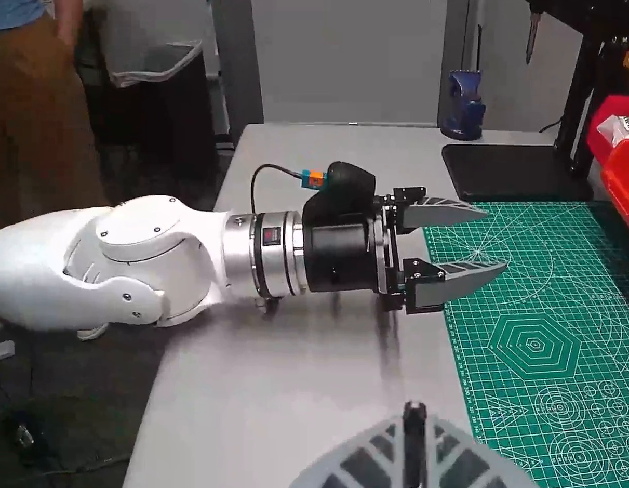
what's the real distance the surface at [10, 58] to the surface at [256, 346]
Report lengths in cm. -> They're about 115.3 centimetres apart.
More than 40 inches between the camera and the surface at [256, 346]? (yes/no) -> No.
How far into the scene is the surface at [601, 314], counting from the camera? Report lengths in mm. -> The camera is 487 millimetres from the surface at [601, 314].
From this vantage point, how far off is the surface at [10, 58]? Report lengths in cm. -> The camera is 124.2 centimetres from the surface at [10, 58].
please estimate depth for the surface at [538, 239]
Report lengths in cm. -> Around 59.7 centimetres.
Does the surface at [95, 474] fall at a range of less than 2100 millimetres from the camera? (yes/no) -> Yes.
